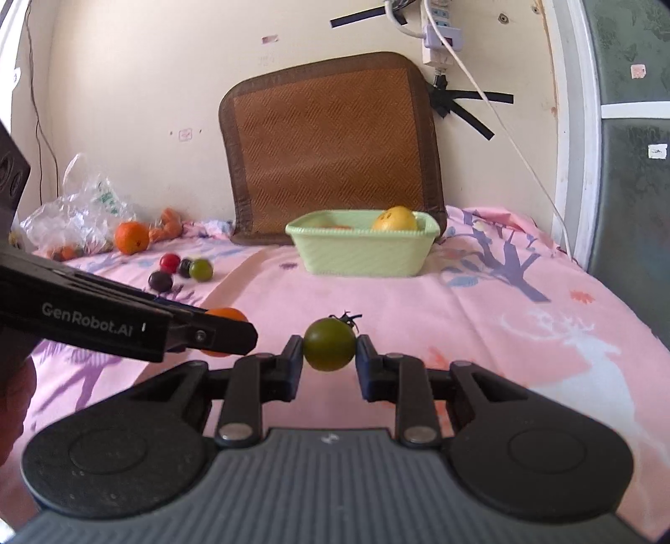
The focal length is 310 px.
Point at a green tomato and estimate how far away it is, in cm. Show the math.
Location: (329, 346)
Opposite edges: (329, 317), (329, 371)
Apparent size = 371 - 317 = 54 px
Physical size ≈ 2.5 cm
Distance = focal length × physical size / apparent size = 310 × 2.5 / 54 = 14.4 cm
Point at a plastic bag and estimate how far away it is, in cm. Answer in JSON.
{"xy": [75, 225], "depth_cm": 49.4}
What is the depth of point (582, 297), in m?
0.249
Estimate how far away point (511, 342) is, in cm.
20.2
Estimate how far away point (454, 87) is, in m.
0.458
